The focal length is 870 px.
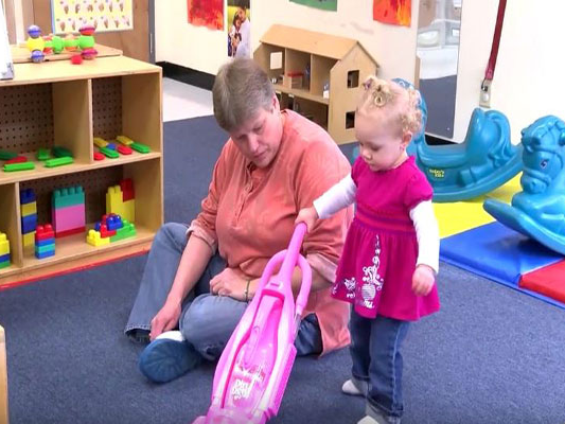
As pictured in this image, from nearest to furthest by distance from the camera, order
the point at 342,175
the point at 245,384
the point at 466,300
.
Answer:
the point at 245,384 < the point at 342,175 < the point at 466,300

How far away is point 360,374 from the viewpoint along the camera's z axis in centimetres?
234

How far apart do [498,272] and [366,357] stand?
1.11m

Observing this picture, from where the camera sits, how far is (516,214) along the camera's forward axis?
3277 millimetres

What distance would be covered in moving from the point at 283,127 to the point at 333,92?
2.72 meters

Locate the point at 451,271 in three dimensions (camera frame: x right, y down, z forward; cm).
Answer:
(65, 23, 331)

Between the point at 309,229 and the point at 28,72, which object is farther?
the point at 28,72

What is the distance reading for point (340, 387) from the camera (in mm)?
2441

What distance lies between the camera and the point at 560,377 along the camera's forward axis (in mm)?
2532

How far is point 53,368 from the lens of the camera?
2533mm

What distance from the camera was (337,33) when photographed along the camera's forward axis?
5.39 m

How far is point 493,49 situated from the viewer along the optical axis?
4.40 metres

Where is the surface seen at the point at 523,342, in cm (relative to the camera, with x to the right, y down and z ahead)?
(77, 42, 275)

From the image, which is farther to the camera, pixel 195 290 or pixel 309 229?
pixel 195 290

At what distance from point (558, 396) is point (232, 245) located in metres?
1.01

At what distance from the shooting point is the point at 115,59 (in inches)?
135

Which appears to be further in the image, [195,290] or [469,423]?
[195,290]

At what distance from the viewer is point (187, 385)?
244cm

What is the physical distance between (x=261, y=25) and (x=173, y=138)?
1.27 meters

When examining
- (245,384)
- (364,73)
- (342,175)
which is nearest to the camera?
(245,384)

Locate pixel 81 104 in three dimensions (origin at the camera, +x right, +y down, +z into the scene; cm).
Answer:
(-74, -40, 322)

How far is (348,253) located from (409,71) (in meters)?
3.02

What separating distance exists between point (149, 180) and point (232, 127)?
56.3 inches
